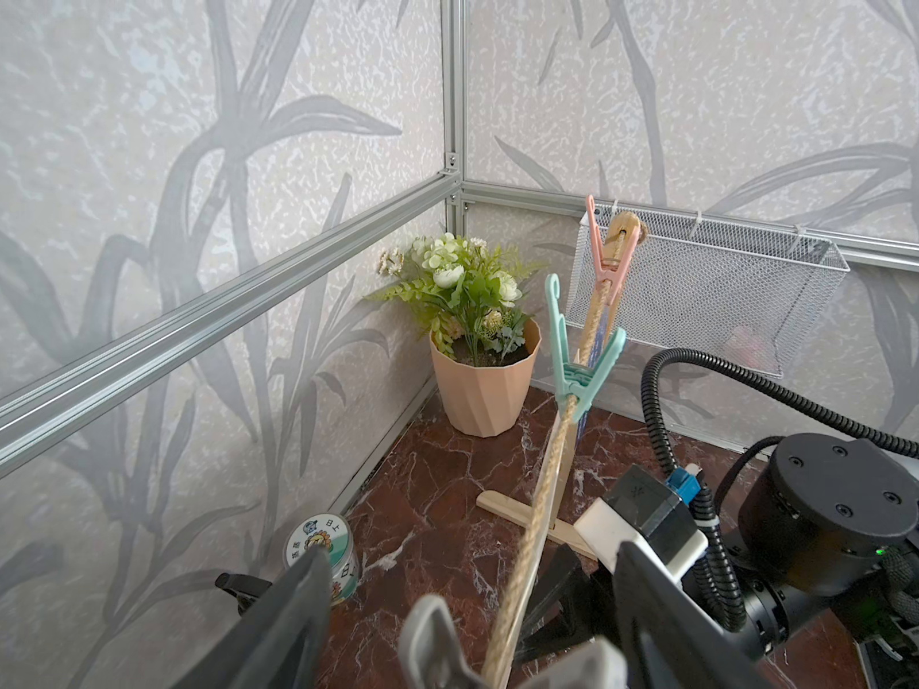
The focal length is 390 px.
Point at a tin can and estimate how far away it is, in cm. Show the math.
Position in the image: (324, 532)
Endpoints: (298, 526), (357, 580)
Size in pixels = √((357 − 298)² + (580 − 526)²) = 80 px
True size ≈ 10.5 cm
Distance = focal length × true size ÷ size in pixels = 390 × 10.5 ÷ 80 = 51.2 cm
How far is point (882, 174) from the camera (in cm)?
51.8
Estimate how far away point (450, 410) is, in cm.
72.9
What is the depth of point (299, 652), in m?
0.080
